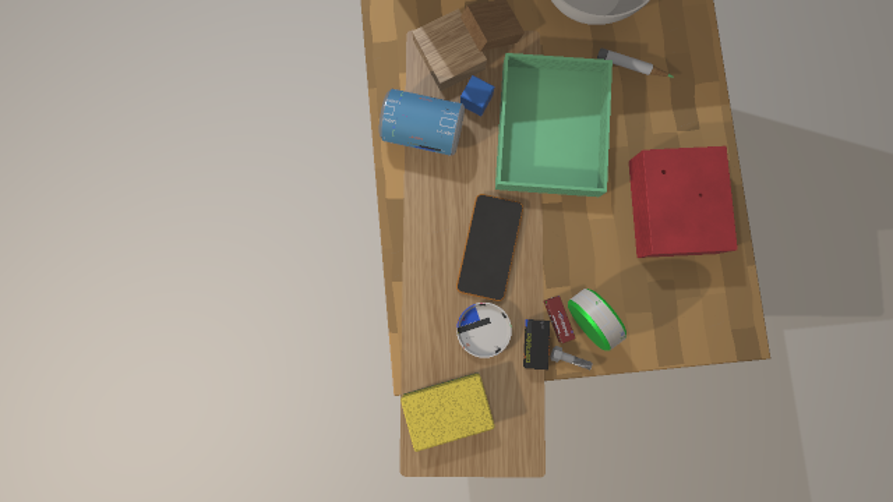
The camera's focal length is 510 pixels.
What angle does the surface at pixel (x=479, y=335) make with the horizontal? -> 0°
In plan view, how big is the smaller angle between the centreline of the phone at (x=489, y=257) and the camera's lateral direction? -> 77°
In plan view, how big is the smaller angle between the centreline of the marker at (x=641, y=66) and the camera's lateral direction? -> 19°
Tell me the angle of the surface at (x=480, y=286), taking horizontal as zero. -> 0°
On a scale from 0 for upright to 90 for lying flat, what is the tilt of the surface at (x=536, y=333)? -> 90°
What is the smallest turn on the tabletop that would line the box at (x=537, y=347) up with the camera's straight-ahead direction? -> 5°
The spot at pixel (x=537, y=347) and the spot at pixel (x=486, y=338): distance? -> 3 in
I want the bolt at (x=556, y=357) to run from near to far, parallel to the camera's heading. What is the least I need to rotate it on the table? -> 69°
